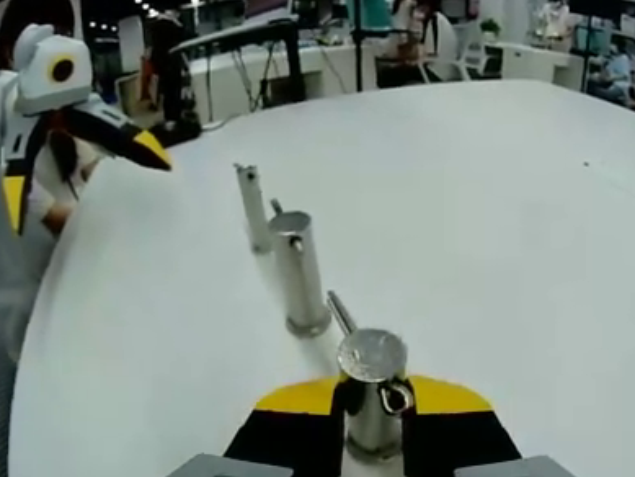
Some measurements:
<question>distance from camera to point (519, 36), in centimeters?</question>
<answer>Looks like 407.0 cm.</answer>
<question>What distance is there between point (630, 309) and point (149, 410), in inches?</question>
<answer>11.1 in</answer>
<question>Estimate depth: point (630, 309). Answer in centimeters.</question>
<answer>Roughly 14.7 cm from the viewpoint.</answer>
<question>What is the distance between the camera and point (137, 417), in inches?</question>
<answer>Point (137, 417) sits about 5.6 in away.</answer>
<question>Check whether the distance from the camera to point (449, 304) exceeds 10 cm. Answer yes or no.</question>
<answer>yes</answer>
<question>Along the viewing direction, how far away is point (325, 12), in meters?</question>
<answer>Around 4.335 m.</answer>
